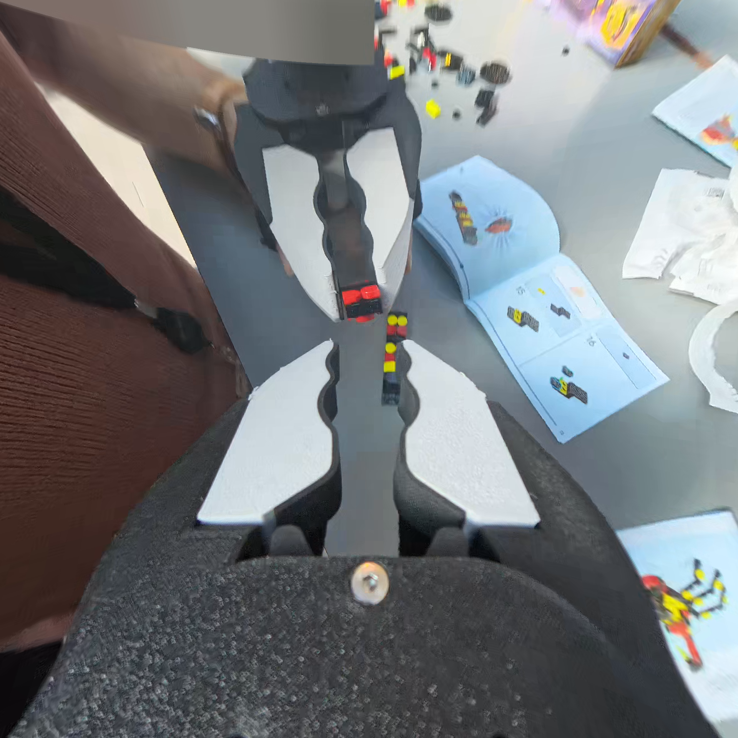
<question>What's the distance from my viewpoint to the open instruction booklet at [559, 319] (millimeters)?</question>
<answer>About 260 millimeters.</answer>
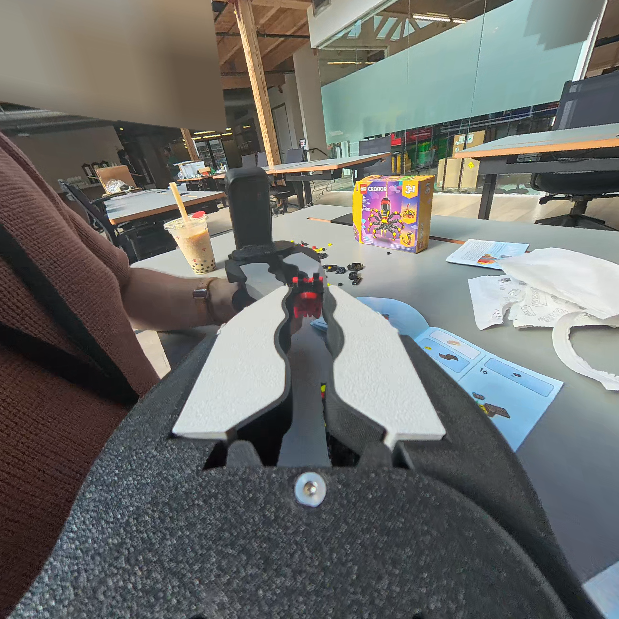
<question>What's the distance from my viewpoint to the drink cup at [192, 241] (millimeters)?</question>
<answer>About 588 millimeters.</answer>
